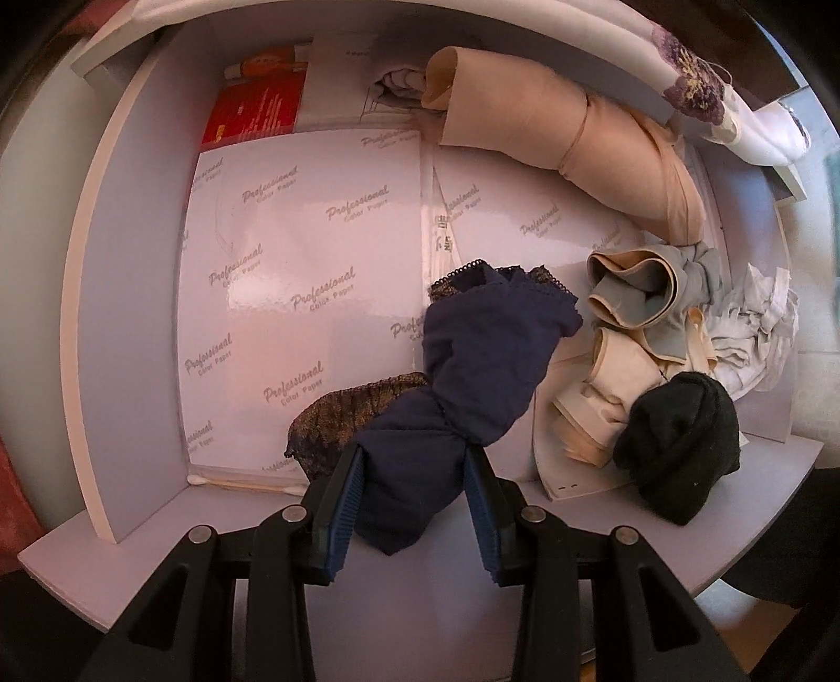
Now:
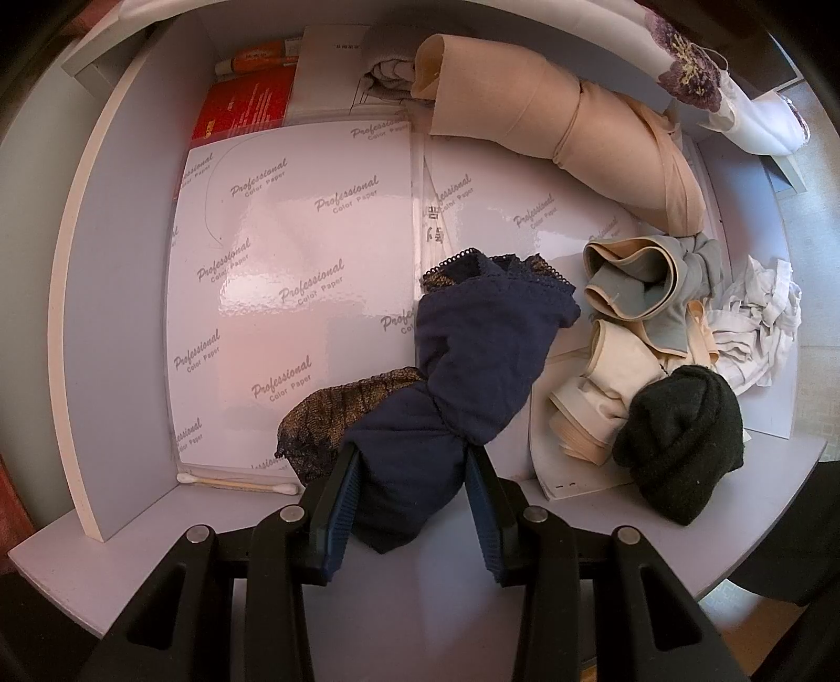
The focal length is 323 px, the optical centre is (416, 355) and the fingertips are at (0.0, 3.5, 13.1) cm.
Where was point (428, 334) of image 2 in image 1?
[433, 340]
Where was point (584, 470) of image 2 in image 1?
[585, 472]
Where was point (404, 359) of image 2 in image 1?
[412, 364]
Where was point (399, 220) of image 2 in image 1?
[408, 228]
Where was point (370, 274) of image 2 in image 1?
[380, 281]
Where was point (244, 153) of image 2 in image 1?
[255, 159]
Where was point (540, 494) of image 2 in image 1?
[542, 495]
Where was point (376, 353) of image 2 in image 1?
[385, 358]
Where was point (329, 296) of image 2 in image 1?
[340, 303]
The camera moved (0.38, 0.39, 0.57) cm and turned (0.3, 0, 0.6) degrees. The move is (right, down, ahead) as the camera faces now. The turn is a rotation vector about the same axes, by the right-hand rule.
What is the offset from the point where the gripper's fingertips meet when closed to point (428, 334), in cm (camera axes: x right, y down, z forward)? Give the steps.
Same point in image 1: (433, 340)
Lens distortion: small
With the camera's turn undone = (433, 340) rotated by (-0.3, 0, -0.6) degrees = (433, 342)
Disparity in y = 342 - 334 = 8 px, too small to triangulate
Estimated depth: about 12.0 cm
Right of the camera = (x - centre x) * depth / focal length = (428 - 416) * 12.0 / 323 = 0.4 cm
Down from the camera = (y - centre y) * depth / focal length = (334 - 355) * 12.0 / 323 = -0.8 cm
From the fingertips = (right, down, depth) - fingertips = (0.4, -0.8, 12.0) - (0.0, 3.5, 13.1) = (0.4, -4.3, -1.1) cm
If I closed now, would that point be between the fingertips? no
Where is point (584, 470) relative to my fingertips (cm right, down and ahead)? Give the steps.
Same point in image 1: (585, 472)
Lens distortion: too large to triangulate
Estimated depth: about 14.2 cm
Right of the camera: about 8.6 cm
Down from the camera: about 5.9 cm
From the fingertips = (right, down, depth) - fingertips = (8.6, 5.9, 14.2) - (0.0, 3.5, 13.1) = (8.6, 2.4, 1.1) cm
If I closed now, would that point be between the fingertips? no
